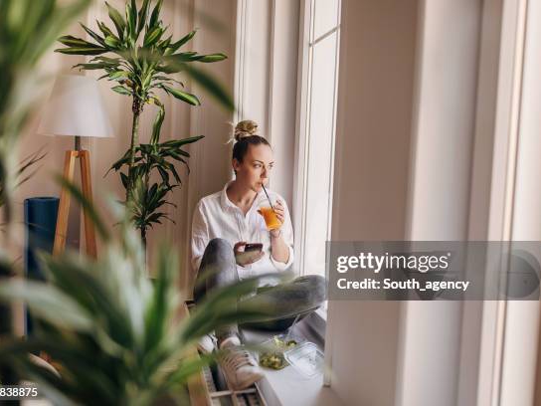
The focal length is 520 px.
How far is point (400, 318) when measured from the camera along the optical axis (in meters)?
0.83

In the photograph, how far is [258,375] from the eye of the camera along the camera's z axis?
1.28 m

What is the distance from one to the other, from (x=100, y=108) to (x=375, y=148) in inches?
73.4

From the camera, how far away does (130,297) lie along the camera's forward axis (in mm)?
445

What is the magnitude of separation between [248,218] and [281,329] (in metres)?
0.57

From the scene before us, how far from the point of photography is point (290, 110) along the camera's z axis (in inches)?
95.7

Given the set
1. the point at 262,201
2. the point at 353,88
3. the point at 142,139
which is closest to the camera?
the point at 353,88

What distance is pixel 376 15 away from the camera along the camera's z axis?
37.9 inches

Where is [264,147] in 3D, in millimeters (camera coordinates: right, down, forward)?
(-25, -212, 2008)

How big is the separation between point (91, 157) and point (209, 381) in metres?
2.09

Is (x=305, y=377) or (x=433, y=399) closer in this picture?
(x=433, y=399)

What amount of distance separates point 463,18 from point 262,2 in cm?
187

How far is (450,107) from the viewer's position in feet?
2.58

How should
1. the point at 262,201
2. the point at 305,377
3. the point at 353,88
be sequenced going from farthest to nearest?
the point at 262,201 → the point at 305,377 → the point at 353,88

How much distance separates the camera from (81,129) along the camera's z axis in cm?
244

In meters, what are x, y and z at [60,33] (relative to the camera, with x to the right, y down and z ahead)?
(-0.20, -0.16, 0.49)

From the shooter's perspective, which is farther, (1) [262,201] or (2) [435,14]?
(1) [262,201]

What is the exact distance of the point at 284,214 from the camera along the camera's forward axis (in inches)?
82.7

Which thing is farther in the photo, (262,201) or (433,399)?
(262,201)

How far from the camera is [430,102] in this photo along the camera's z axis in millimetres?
780

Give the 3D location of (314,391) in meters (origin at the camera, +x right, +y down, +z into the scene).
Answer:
(0.11, 0.46, 1.27)

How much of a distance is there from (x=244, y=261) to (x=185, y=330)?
1555 mm

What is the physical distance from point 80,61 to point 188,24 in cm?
71
